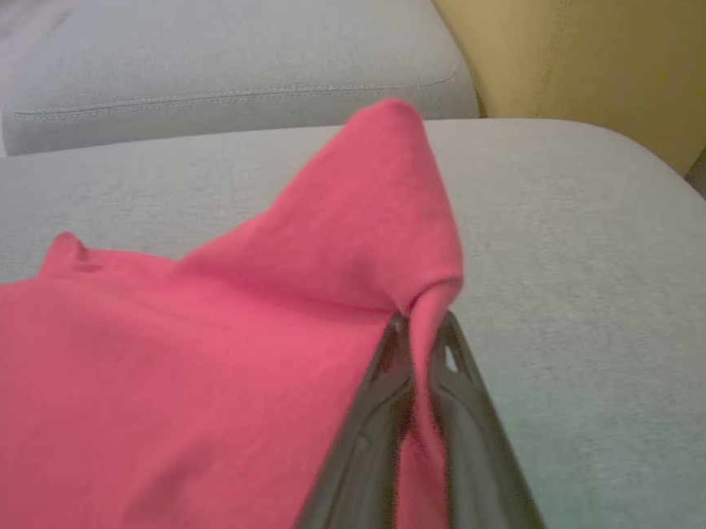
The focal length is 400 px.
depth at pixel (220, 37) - 49.6 centimeters
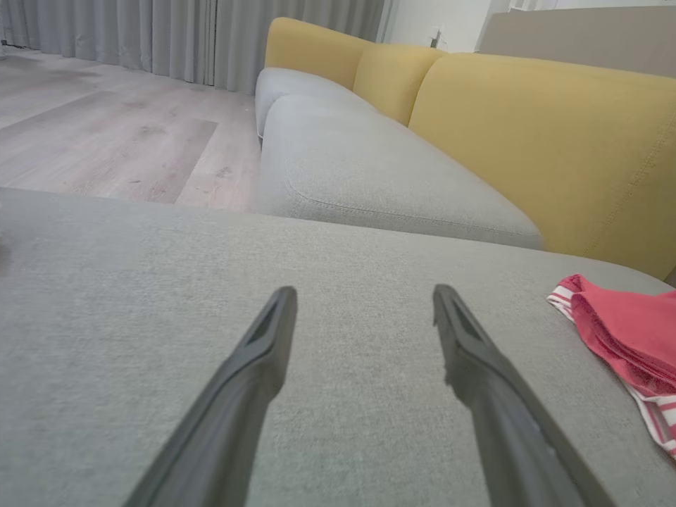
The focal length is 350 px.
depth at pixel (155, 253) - 25.8 centimeters
